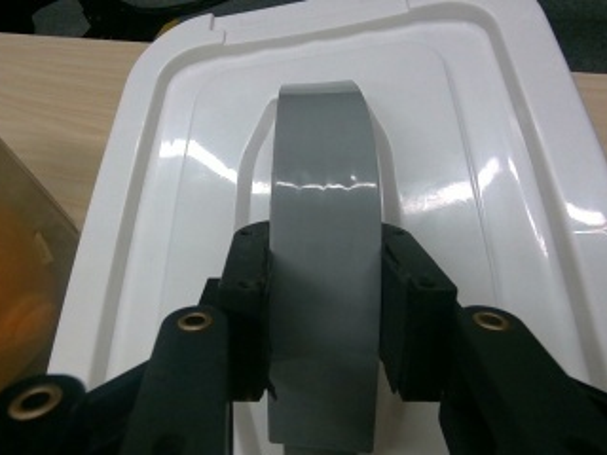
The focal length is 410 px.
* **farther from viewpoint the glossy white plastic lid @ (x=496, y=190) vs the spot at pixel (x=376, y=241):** The glossy white plastic lid @ (x=496, y=190).
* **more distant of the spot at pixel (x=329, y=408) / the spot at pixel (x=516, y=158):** The spot at pixel (x=516, y=158).
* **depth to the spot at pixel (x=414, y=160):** 5.4 in.
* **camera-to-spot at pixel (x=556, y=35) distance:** 48.4 in.
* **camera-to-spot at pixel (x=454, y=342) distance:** 2.7 in.
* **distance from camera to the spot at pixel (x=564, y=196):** 4.2 in.
